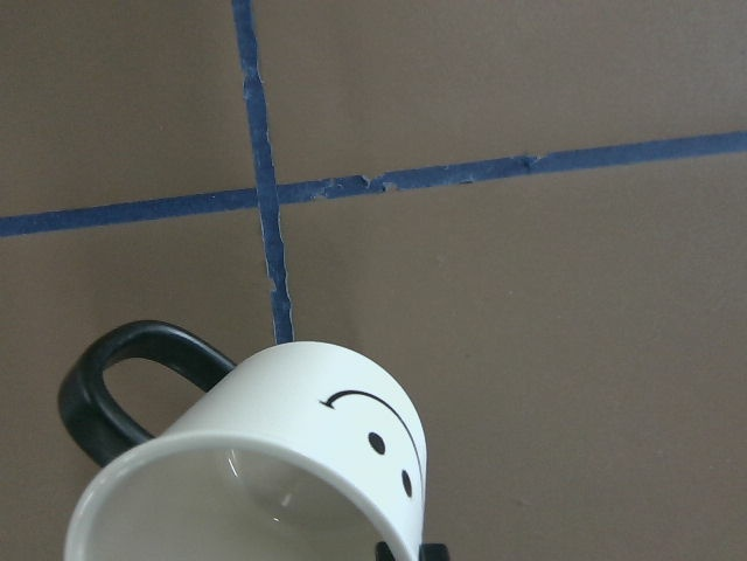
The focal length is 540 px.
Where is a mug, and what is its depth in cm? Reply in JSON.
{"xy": [291, 457], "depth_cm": 12.4}
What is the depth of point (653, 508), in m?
0.266
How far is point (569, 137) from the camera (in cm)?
26.1
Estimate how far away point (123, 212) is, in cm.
27.0
